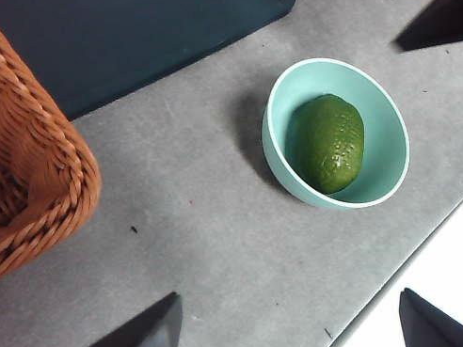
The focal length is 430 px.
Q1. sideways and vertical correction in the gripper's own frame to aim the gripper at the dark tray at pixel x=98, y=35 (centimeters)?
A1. left by 14.1 centimetres, up by 7.4 centimetres

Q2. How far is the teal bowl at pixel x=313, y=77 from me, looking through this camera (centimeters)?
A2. 34.2 centimetres

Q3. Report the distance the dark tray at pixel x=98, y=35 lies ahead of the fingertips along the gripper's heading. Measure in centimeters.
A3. 22.7 centimetres

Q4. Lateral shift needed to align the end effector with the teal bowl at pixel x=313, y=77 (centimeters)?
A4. right by 1.6 centimetres

